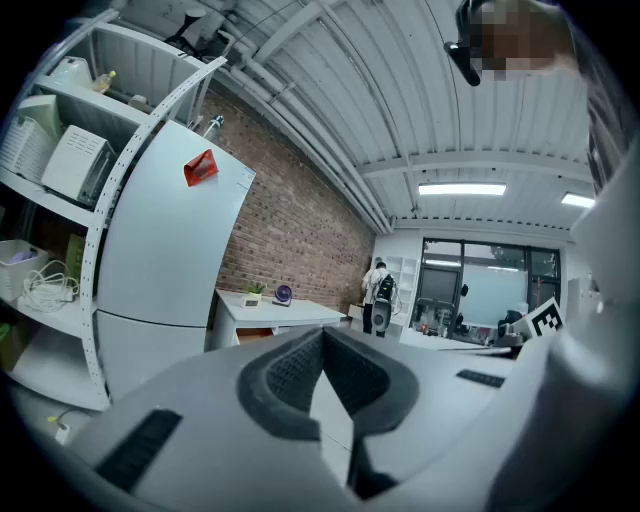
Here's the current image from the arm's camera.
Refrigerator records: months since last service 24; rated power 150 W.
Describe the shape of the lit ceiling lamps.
The lit ceiling lamps are long, narrow rectangles.
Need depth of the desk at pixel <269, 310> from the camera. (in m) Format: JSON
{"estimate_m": 1.07}
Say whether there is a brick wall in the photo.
Yes, there is a brick wall in the photo.
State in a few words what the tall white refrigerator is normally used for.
Keeping food and drinks cold.
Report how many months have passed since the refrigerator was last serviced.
It has been 24 months since the refrigerator was last serviced.
